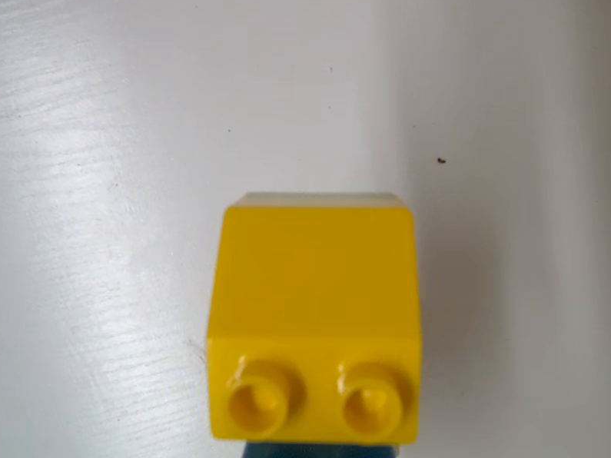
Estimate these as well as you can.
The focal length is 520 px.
What's the minimum gripper opening that fits around the yellow brick, in centimeters?
roughly 3.4 centimetres
What's the camera depth reading for the yellow brick, in centimeters?
roughly 8.5 centimetres
